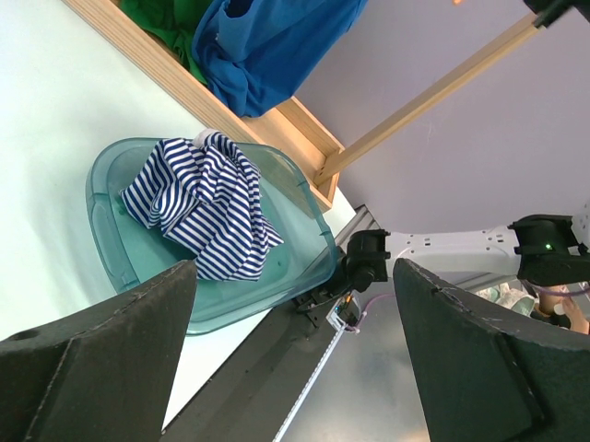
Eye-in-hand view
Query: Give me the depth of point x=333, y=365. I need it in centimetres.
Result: Its depth is about 62.0 cm.
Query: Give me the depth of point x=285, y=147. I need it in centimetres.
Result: It's 80.9 cm away.
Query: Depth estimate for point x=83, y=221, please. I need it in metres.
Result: Approximately 0.437 m.
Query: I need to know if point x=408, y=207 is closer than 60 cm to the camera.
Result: no
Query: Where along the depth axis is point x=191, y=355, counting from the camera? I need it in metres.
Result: 0.455 m.
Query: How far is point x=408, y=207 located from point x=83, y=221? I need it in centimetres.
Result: It's about 72.0 cm.
